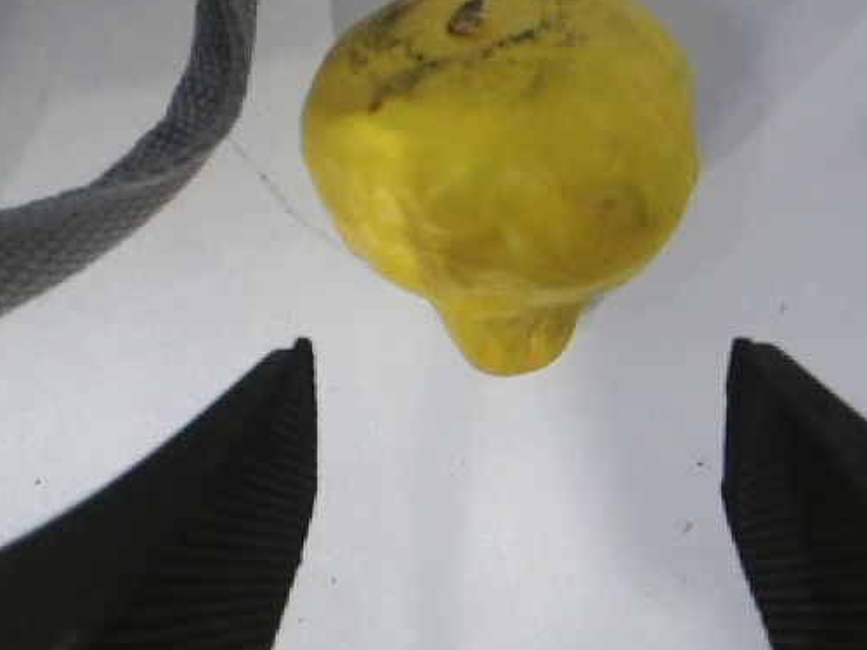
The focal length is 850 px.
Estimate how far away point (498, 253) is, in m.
0.14
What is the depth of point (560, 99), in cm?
13.5
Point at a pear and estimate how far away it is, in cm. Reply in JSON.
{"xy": [505, 158], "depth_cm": 13.2}
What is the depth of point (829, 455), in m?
0.09
